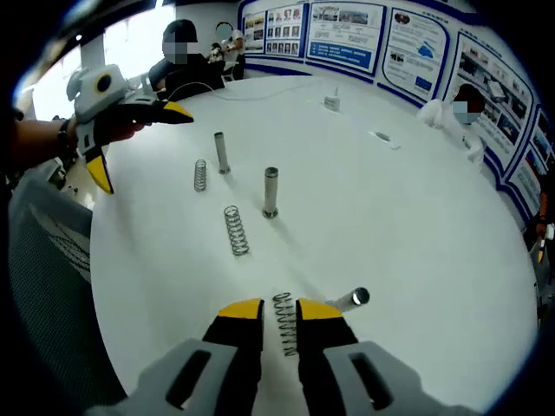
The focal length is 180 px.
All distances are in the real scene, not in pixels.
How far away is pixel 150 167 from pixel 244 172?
0.170 metres

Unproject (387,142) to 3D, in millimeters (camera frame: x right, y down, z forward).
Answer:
(247, -165, 348)

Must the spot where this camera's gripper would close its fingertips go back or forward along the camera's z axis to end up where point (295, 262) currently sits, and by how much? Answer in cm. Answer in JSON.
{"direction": "forward", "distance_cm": 3.9}

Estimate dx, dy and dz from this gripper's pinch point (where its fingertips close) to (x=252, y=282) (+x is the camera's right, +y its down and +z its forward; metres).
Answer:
(-0.028, -0.002, 0.023)

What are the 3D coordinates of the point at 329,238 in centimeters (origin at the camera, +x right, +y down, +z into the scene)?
(5.0, 2.6, 18.2)

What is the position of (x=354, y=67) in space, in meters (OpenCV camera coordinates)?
(0.935, -1.867, 1.618)

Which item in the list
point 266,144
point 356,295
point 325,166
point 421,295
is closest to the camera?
point 356,295

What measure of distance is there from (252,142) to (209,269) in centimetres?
21.9

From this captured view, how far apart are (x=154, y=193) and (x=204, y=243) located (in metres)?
0.118

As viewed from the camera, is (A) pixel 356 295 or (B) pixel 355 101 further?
(B) pixel 355 101

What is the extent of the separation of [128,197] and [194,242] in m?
0.149

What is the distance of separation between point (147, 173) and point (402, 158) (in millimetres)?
484

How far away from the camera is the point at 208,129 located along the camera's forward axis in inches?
12.57

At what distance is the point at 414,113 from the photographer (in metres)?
1.374

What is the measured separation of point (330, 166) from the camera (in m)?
0.260

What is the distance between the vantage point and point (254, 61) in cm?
298.3

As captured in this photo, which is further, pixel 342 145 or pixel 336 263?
pixel 342 145

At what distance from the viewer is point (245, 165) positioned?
0.809 ft

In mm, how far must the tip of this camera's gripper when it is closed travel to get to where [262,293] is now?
27

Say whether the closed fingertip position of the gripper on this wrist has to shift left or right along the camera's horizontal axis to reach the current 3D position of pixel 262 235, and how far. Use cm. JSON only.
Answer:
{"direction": "left", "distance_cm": 2.2}

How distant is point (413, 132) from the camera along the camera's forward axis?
0.452m

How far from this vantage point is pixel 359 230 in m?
0.192

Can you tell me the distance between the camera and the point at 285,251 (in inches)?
6.71

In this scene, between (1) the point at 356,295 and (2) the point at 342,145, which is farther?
(2) the point at 342,145

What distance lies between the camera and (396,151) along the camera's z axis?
1.080ft

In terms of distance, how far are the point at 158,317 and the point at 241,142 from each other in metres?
0.277

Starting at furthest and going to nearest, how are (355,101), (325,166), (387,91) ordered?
(387,91), (355,101), (325,166)
